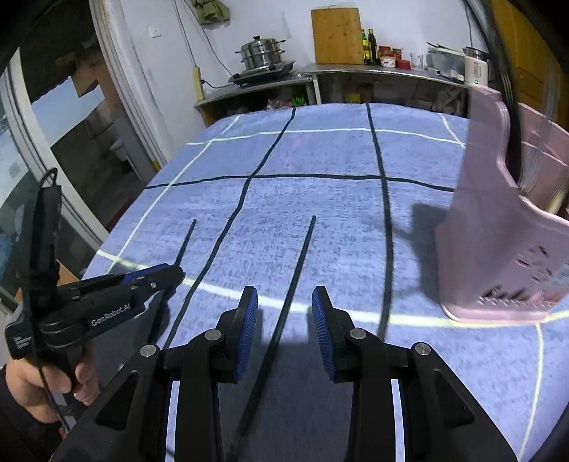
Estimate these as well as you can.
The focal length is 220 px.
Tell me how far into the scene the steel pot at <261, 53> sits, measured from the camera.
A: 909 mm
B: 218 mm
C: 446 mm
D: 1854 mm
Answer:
A
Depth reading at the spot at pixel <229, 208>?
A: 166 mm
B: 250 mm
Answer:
B
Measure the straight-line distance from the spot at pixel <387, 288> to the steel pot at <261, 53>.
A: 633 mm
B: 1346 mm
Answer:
B
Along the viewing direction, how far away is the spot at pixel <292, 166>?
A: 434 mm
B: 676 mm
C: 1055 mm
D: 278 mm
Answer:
D
